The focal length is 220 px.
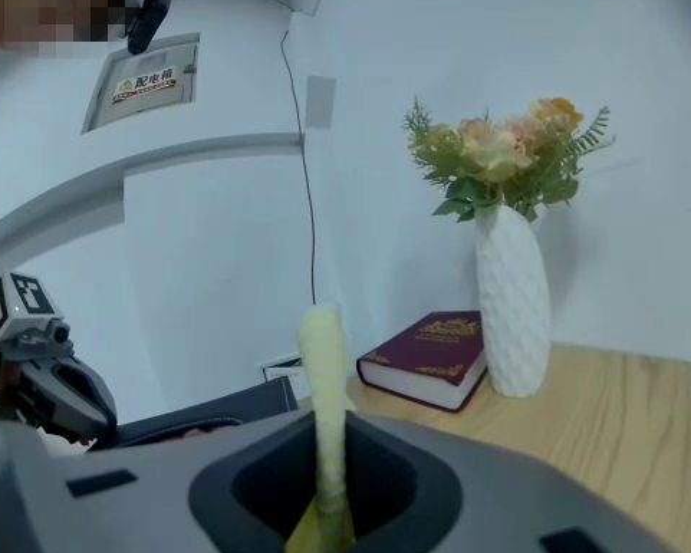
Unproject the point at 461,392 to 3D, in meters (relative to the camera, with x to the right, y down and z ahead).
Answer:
(0.127, 0.121, 0.199)

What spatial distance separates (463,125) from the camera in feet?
0.649

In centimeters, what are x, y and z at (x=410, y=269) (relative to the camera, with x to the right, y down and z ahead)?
(16.2, -2.0, 53.8)

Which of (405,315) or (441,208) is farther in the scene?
(405,315)

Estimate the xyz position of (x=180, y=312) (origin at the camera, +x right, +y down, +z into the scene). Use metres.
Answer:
(-0.527, 0.103, 0.576)

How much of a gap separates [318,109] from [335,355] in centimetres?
91.8

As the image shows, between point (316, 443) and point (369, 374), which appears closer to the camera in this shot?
point (316, 443)

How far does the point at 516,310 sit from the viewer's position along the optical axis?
0.173 m

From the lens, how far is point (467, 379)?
7.96 inches

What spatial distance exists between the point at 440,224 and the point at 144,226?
2.819 ft

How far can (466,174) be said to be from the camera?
0.651 feet

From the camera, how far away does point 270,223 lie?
729 mm

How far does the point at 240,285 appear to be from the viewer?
667 millimetres

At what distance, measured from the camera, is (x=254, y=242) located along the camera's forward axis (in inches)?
27.56

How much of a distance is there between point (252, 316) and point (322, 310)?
0.643m

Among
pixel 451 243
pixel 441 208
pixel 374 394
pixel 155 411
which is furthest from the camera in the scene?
pixel 155 411

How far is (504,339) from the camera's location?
0.601ft

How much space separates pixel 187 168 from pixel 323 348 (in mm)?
853

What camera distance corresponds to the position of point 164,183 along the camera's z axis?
582 mm

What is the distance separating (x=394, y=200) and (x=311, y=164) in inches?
16.17

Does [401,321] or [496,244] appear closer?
[496,244]

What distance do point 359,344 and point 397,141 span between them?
63.0 centimetres

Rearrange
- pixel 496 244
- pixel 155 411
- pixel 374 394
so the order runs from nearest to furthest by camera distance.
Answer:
1. pixel 496 244
2. pixel 374 394
3. pixel 155 411
